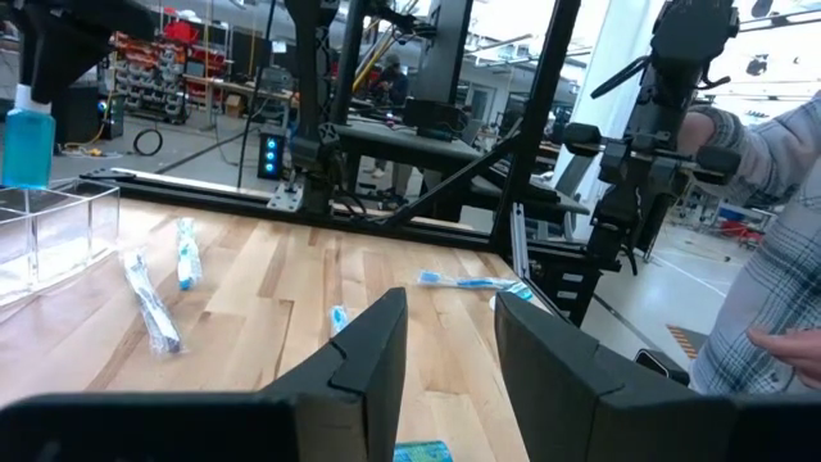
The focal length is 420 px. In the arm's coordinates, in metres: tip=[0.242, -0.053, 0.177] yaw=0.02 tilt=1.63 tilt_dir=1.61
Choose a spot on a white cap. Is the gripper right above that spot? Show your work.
White cap: at (23, 103)
Going straight down, the gripper lands: below the picture
Gap right in the picture ≈ -0.352 m
Gap up in the picture ≈ 0.269 m
Picture right, in the arm's axes = (cos(yaw), sin(yaw)) = (cos(0.02), sin(0.02)) = (1.000, 0.020)
Picture up, in the arm's axes = (-sin(yaw), cos(yaw)) = (-0.020, 1.000)
Move = gap right * picture right + gap up * picture up = -0.352 * (1.000, 0.020) + 0.269 * (-0.020, 1.000) = (-0.357, 0.262) m
Goal = tip + move = (0.242, -0.053) + (-0.357, 0.262) = (-0.115, 0.209) m
Length of the move = sqrt((-0.357)^2 + 0.262^2) = 0.443 m
Lined up (within 0.02 m)? 0.443 >= 0.02, so no
